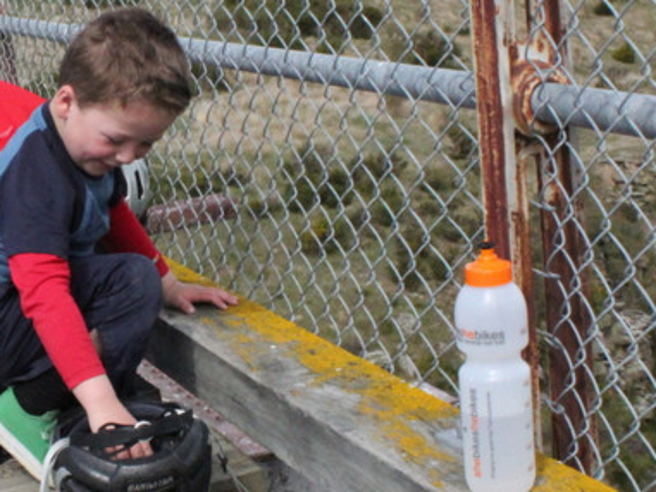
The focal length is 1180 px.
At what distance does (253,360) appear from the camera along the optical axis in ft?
9.02

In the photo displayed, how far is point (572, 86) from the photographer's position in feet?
6.46

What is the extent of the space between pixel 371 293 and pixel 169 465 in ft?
25.8

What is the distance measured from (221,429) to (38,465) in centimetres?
84

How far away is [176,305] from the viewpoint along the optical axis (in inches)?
123

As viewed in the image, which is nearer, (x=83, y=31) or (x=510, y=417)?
(x=510, y=417)

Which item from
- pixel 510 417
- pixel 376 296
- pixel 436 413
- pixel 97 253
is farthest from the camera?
pixel 376 296

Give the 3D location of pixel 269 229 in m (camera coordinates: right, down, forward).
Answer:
(-0.42, -0.12, 8.47)

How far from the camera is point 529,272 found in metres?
2.17

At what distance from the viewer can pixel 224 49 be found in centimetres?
302

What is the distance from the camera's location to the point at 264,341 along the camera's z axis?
9.37 ft

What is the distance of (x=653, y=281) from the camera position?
982cm

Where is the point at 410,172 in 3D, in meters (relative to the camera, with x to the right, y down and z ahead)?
(0.76, -0.68, 11.05)

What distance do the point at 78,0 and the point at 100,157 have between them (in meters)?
1.89

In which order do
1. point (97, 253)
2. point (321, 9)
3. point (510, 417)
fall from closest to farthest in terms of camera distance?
point (510, 417)
point (97, 253)
point (321, 9)

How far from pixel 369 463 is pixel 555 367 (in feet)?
1.30

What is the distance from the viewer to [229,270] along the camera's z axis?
7987mm

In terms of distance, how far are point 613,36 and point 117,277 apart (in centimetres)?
141

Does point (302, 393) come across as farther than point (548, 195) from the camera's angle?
Yes

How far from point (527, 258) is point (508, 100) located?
0.29 metres

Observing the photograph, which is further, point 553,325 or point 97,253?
point 97,253

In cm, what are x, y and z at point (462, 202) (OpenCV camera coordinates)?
(130, -43, 1166)

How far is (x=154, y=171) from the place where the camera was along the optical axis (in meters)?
5.18
